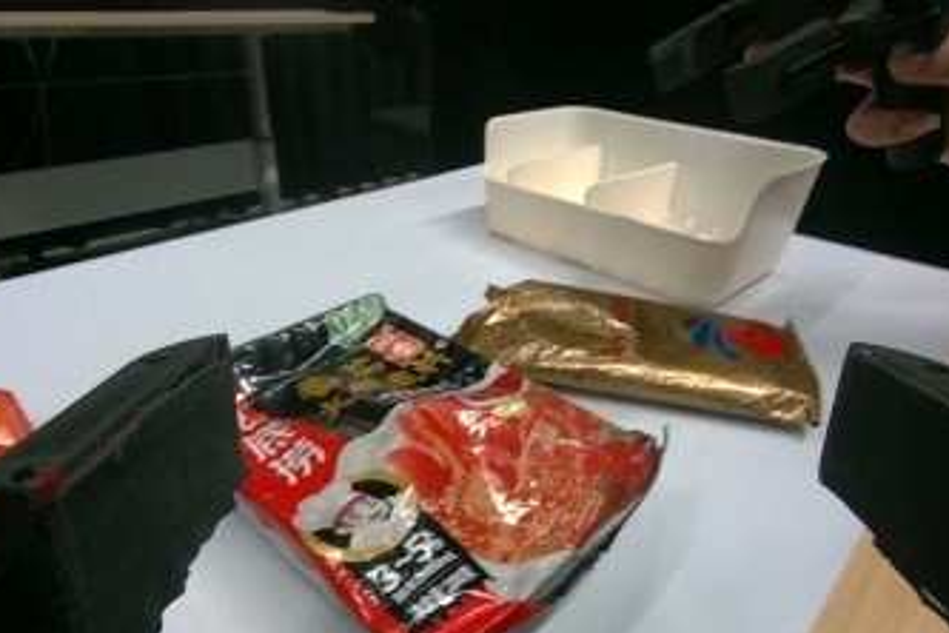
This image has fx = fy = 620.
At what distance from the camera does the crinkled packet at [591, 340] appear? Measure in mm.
340 mm

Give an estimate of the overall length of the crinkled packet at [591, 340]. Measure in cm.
18.8 cm

